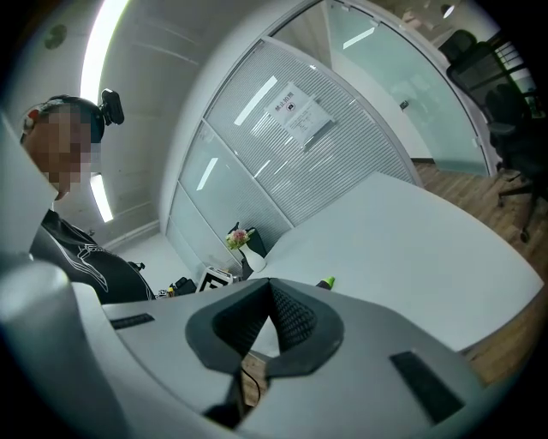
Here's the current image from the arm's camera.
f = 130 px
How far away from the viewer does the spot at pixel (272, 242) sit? 4.9 ft
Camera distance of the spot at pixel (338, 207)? 2.6 ft
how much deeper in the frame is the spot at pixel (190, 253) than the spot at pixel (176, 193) 2.2 ft
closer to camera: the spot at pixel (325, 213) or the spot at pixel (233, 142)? the spot at pixel (325, 213)
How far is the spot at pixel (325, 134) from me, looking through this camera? 2.9 ft
